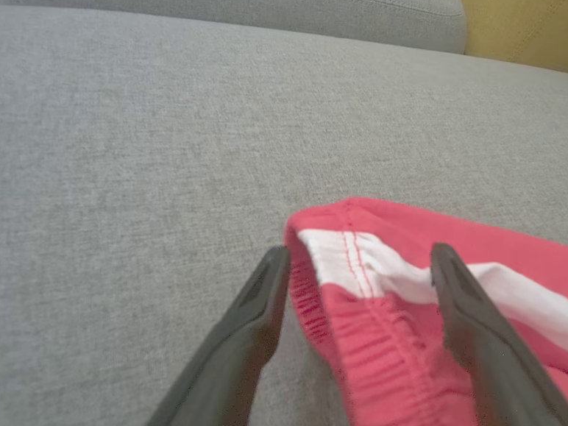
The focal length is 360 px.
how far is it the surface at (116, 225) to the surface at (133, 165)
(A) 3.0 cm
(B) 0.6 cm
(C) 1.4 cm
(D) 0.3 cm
A
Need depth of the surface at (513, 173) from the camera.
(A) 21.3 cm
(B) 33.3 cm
A
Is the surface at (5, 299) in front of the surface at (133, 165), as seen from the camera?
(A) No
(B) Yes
B
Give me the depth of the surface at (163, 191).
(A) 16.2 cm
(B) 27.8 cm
A
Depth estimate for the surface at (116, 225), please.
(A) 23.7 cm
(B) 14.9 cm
B
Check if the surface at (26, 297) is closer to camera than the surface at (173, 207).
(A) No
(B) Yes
B
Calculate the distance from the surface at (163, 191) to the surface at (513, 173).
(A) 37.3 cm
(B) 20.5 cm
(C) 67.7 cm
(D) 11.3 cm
B
